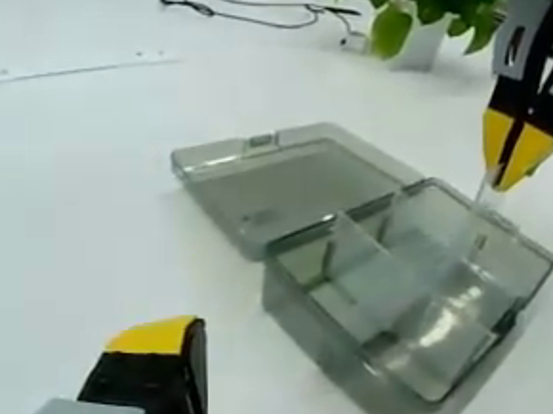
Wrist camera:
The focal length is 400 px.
- Given 40 millimeters, is the surface at x=174, y=340 nearer the camera than that? (yes/no)
- No.
- Is the surface at x=374, y=254 nearer to the camera than the surface at x=216, y=207, or the other way round? Tell me briefly.
- The surface at x=374, y=254.
- Which is closer to the camera if you compare the surface at x=227, y=340 and the surface at x=153, y=121? Answer in a sentence.
- The surface at x=227, y=340 is nearer.
- Give me the direct distance from the surface at x=216, y=207 to the surface at x=174, y=340. Give it in millimetres. Tell me briefly.
- approx 162 millimeters
- Would you say the surface at x=111, y=109 sits under 900 millimeters away from the camera? (yes/no)
- Yes.
- Need depth of the surface at x=73, y=157 from the camera. Give it in millimetres. Tell me briefly.
- About 313 millimeters from the camera.
